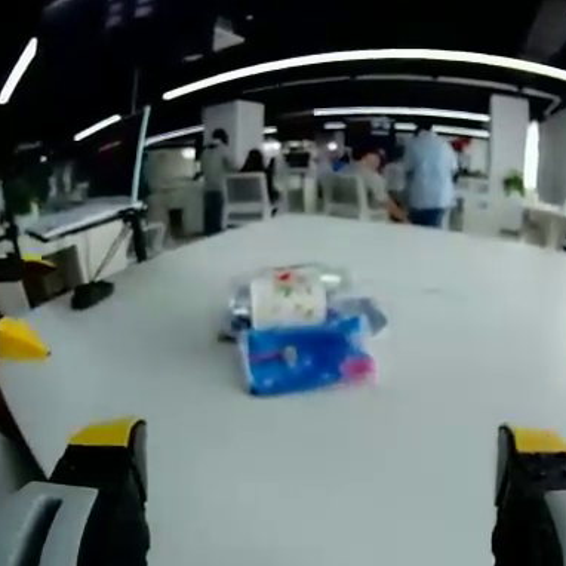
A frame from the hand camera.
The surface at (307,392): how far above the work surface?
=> 0 millimeters.
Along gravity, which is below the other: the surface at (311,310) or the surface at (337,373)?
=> The surface at (337,373).
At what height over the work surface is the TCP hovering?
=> 115 millimeters.
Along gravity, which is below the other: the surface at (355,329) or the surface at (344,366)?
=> The surface at (344,366).
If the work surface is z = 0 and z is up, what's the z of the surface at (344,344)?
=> 27 millimeters.
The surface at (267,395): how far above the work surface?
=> 0 millimeters.
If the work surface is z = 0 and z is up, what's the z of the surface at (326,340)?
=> 27 millimeters.
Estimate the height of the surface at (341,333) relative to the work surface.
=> 34 millimeters.
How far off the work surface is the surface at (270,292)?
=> 82 millimeters.
